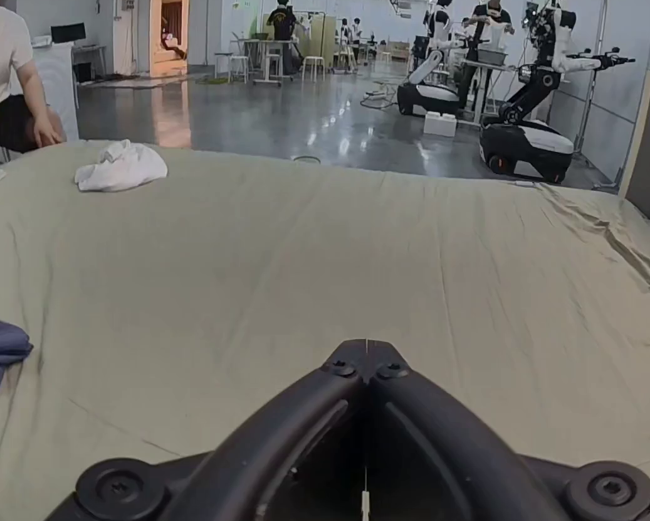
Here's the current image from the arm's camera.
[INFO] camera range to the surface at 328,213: 0.690 m.
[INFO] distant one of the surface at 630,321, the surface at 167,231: The surface at 167,231.
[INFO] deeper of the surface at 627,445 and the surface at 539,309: The surface at 539,309.
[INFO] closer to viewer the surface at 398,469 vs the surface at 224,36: The surface at 398,469.
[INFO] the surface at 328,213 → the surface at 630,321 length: 0.569 m.
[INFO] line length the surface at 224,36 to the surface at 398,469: 7.015 m.
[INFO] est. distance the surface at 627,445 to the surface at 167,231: 0.736 m.
